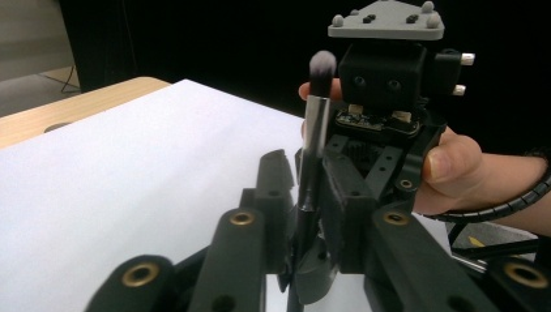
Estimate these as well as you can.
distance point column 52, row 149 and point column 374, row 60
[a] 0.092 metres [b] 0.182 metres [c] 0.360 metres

[c]

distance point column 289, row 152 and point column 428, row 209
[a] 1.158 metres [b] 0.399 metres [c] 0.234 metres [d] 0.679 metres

[c]

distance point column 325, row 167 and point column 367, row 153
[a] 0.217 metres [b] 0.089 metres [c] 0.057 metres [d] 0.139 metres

[b]

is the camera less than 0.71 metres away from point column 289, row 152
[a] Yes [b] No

[a]

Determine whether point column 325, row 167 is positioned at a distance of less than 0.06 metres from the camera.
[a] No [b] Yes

[a]

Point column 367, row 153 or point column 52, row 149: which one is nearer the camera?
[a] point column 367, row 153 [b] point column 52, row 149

[a]

